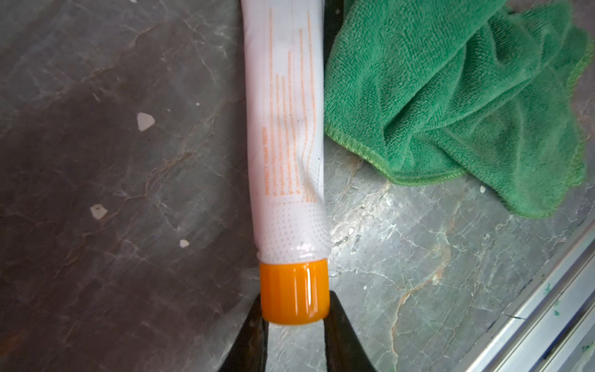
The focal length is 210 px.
Determine how far the end effector tips are from the tube.
(a) 12 cm
(b) 21 cm
Answer: (a)
left or right of the gripper, the green cloth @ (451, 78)?
(a) right
(b) left
Answer: (a)
How far does the orange cap lie from the point of view of this shot?
(a) 15 cm
(b) 8 cm
(c) 28 cm
Answer: (b)
